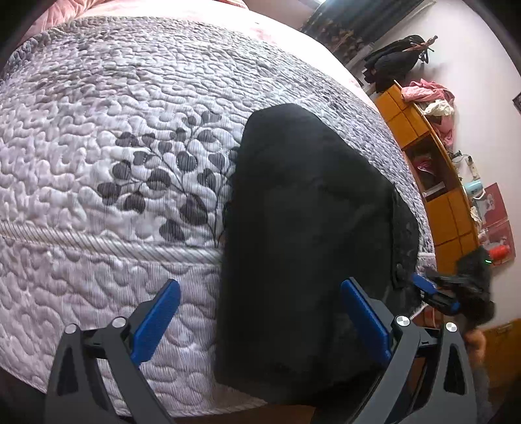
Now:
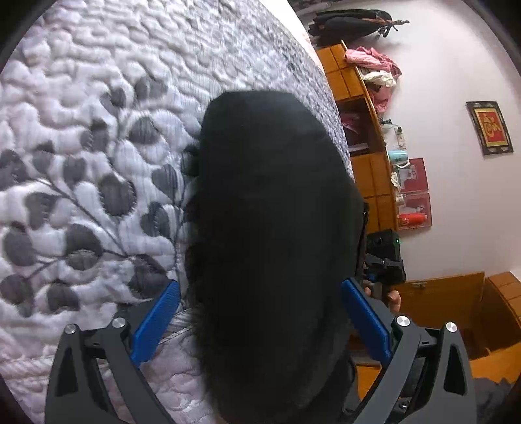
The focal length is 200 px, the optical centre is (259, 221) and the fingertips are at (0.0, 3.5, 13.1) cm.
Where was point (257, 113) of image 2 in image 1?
[267, 120]
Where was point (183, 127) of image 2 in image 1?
[232, 137]
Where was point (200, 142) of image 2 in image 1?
[240, 143]
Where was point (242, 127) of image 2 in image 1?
[259, 127]
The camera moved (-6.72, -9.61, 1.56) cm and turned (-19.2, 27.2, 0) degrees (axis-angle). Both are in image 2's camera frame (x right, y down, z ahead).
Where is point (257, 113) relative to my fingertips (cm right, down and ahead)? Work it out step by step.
Match in image 1: (267, 120)
Lens distortion: too large to triangulate
Depth by eye ≈ 11.2 cm
Right of the camera ≈ -0.2 cm
Down from the camera ≈ -6.8 cm
From the fingertips = (right, down, depth) − fingertips = (-0.2, -6.8, 11.2) − (0.0, 3.5, 13.1) = (-0.2, -10.3, -1.9) cm
Would closing now pinch that exact spot? no
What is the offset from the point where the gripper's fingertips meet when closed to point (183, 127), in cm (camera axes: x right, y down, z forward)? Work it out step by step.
Match in image 1: (232, 137)
Lens distortion: noticeable, but triangulation still works here
Corrected for the turn = (232, 137) rotated by (19.2, -27.2, 0) degrees = (92, 2)
Parallax in y = 2 − 127 = -125 px
Pixels from centre = 2 − 221 = -219 px
Depth = (focal length × move down − pixels from centre × move ahead) ÷ parallax = (200 × (-9.61) − (-219) × 1.56) ÷ (-125) = (-1922 − (-341.64)) ÷ (-125) = -1580.36 ÷ (-125) = 12.6 cm
Right of the camera ≈ -5.6 cm
Down from the camera ≈ -6.8 cm
From the fingertips = (right, down, depth) − fingertips = (-5.6, -6.8, 12.6) − (0.0, 3.5, 13.1) = (-5.6, -10.3, -0.5) cm
Would closing now pinch that exact spot? no
